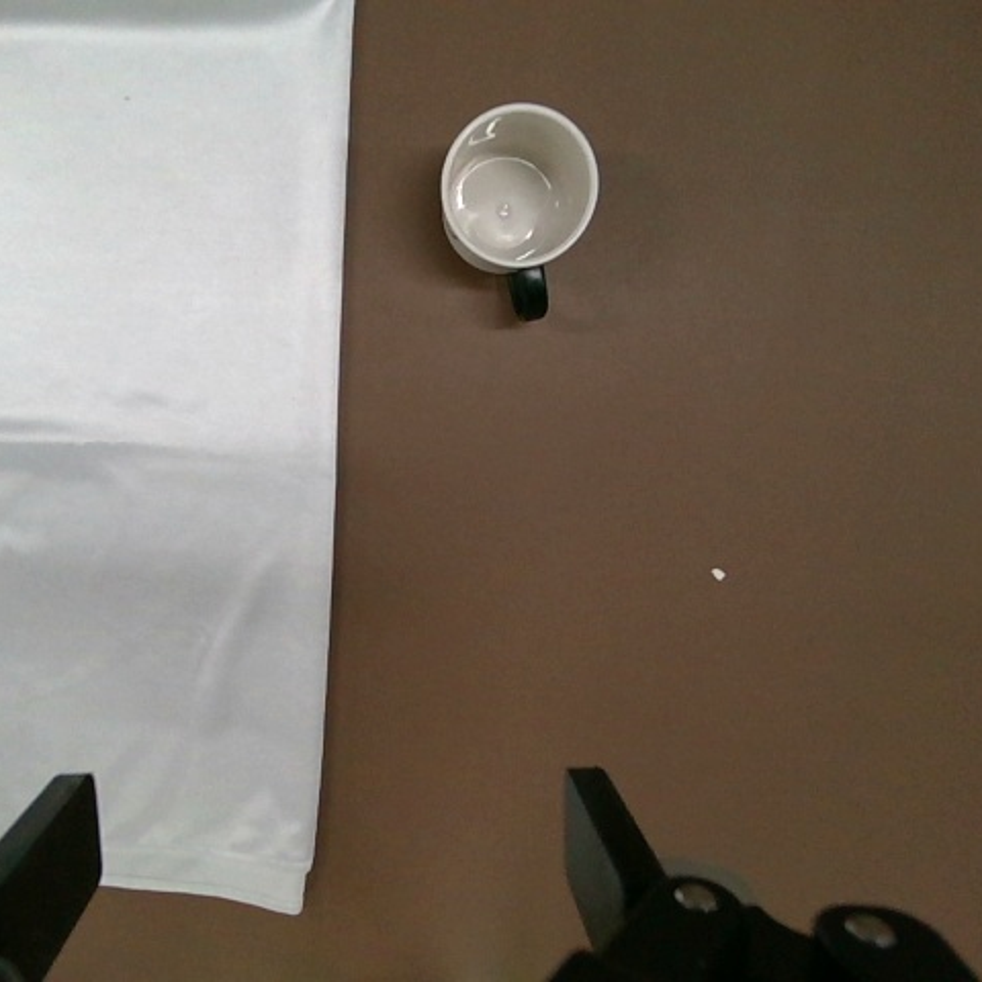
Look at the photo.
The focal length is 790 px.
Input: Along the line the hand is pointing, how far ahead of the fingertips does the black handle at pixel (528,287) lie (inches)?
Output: 14.7 in
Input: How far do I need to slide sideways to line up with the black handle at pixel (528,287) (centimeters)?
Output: right by 10.8 cm
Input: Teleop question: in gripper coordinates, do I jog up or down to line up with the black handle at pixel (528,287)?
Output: up
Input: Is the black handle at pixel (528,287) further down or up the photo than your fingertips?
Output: up
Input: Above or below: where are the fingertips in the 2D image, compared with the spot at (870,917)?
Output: above
